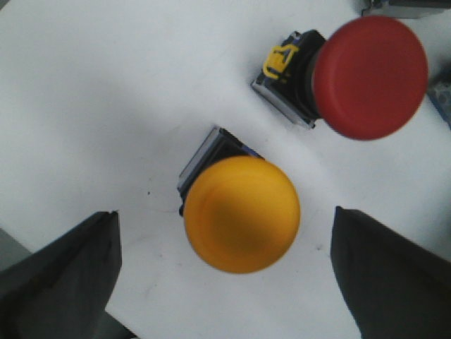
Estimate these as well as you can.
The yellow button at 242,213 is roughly 3.8 centimetres across.
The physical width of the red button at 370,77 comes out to 3.7 centimetres.
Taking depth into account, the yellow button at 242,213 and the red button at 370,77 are 5.8 centimetres apart.
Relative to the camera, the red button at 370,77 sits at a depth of 10.8 centimetres.
